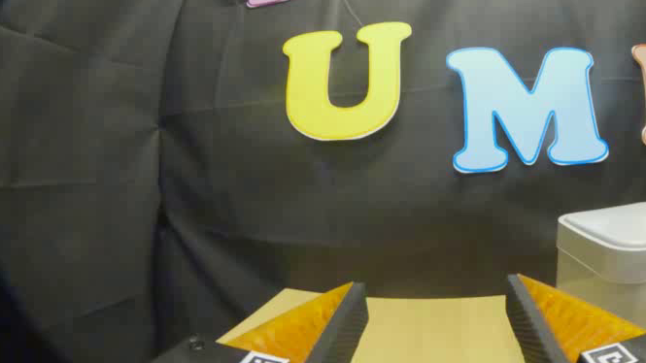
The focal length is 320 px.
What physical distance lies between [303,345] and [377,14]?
895 mm

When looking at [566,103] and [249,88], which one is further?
[249,88]

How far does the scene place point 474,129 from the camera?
0.681m

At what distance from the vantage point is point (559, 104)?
1.961 ft

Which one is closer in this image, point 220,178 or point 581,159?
point 581,159

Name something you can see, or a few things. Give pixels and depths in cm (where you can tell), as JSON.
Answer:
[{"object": "black cloth wall", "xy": [99, 129]}, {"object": "white square plastic garbage bin", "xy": [638, 259], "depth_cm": 21.5}]

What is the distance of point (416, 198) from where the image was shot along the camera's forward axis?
2.489 feet

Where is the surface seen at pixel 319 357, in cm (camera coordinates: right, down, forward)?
(-0.7, 6.7, 9.1)

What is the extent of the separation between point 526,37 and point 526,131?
31.3 centimetres

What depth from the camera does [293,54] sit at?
32.74 inches

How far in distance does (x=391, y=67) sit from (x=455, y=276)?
2.170 ft

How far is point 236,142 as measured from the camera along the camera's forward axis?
91.0 cm

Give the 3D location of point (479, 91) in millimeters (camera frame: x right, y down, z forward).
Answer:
(381, -255, 668)

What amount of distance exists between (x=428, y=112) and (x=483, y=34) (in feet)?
0.975

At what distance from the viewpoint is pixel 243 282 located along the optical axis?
3.154 ft

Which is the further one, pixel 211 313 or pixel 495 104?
pixel 211 313

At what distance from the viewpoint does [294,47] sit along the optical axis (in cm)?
82.9

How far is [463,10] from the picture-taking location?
0.669 m
